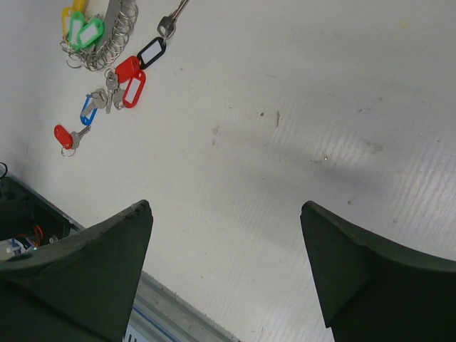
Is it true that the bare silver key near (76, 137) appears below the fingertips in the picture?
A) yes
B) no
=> B
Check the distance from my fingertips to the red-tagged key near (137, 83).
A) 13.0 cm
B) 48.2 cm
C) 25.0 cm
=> C
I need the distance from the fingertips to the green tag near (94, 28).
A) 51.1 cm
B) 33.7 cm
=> B
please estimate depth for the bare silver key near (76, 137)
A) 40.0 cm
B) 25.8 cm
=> A
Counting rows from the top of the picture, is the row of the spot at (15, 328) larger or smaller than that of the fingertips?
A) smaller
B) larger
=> B
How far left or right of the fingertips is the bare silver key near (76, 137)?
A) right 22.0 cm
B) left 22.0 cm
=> B
